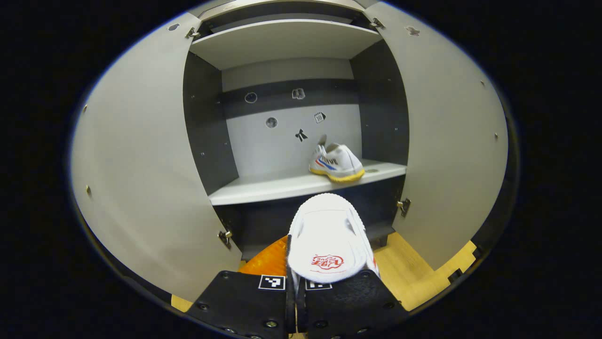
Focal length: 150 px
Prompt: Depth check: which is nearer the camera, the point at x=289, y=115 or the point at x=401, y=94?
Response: point at x=401, y=94

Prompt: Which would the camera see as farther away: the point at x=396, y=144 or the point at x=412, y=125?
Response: point at x=396, y=144

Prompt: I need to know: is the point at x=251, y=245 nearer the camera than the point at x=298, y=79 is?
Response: yes

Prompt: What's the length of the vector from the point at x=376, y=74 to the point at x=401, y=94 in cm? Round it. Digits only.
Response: 11

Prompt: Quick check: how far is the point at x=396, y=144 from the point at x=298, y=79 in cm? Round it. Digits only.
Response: 38

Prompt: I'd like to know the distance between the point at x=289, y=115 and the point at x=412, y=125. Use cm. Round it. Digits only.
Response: 36

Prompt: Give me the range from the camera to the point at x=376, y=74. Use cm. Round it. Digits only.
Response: 28

